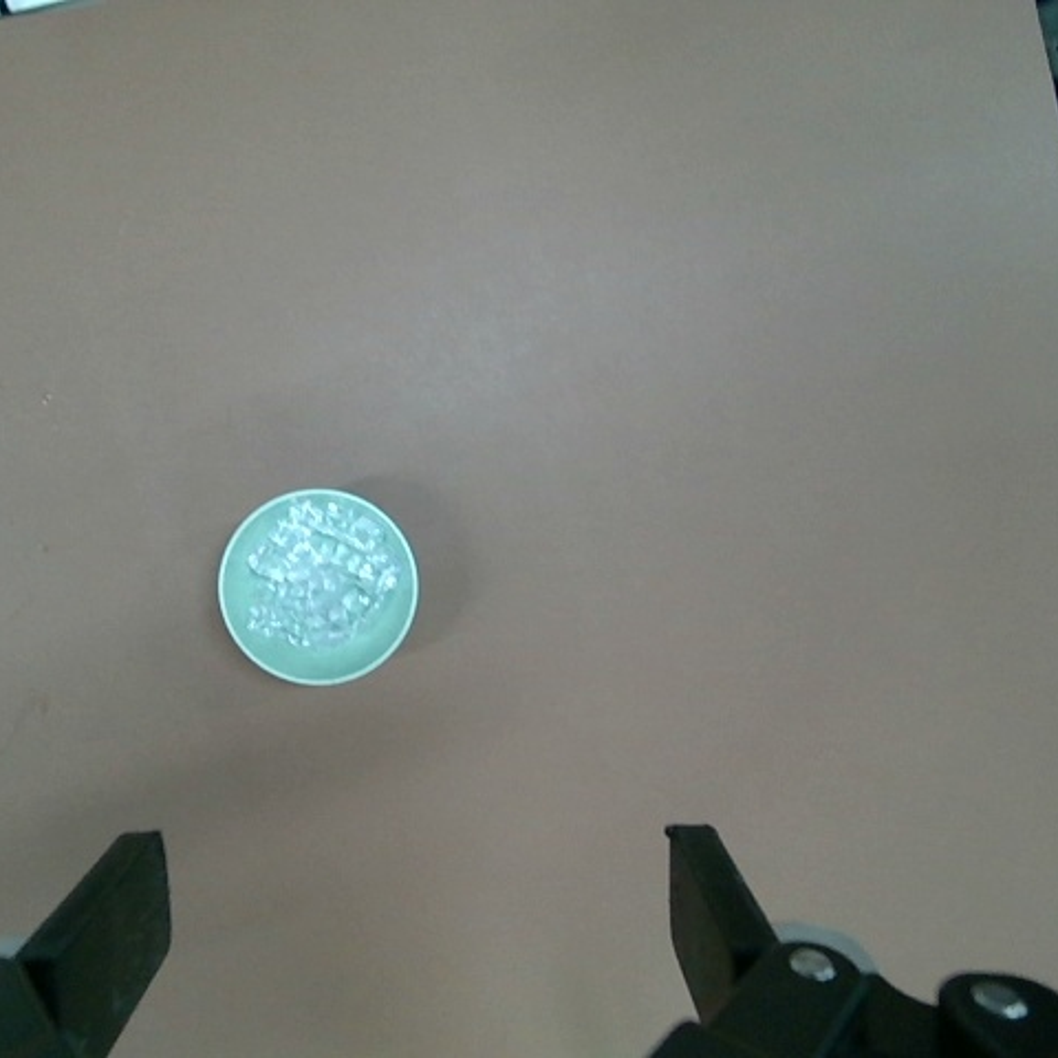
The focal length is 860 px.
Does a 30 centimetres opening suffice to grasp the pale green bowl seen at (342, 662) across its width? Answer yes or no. yes
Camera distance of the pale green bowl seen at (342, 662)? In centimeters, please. approximately 60.3 centimetres
